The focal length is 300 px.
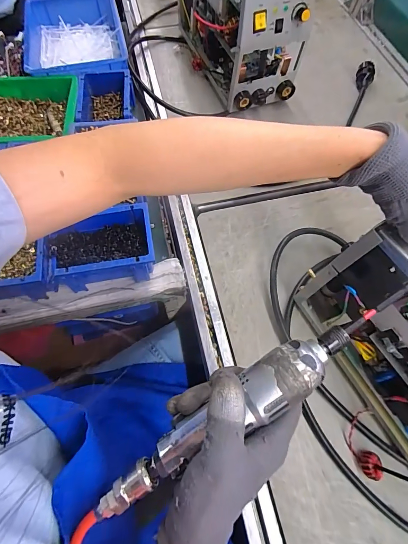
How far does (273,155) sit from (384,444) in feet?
1.37

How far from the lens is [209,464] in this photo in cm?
21.5

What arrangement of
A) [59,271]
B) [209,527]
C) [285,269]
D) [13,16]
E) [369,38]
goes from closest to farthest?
[209,527] → [59,271] → [285,269] → [369,38] → [13,16]

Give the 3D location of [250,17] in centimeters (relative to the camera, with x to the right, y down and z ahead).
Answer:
(8.0, -44.4, 48.0)

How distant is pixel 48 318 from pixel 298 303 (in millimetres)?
383

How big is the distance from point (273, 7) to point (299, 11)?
49mm

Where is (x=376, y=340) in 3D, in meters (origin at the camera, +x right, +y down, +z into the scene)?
(0.209, 0.079, 0.388)

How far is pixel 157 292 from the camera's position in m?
0.47

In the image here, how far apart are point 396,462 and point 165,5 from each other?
1.16 m

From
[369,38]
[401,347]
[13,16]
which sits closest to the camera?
[401,347]

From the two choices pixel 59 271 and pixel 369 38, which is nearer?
pixel 59 271

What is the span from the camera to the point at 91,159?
0.23m

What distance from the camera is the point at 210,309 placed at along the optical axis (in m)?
0.50

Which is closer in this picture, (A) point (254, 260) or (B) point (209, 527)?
(B) point (209, 527)

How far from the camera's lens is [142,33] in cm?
75.1

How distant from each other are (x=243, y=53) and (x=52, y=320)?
22.36 inches

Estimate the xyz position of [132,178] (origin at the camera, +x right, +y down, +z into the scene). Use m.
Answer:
(-0.060, -0.080, 0.242)

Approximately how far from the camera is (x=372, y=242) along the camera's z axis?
30.3 cm

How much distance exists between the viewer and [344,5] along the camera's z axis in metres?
0.83

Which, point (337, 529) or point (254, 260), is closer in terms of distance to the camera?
point (337, 529)

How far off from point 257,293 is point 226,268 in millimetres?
66

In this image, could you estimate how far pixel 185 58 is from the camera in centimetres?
72.5

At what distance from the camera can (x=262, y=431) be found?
0.25 meters
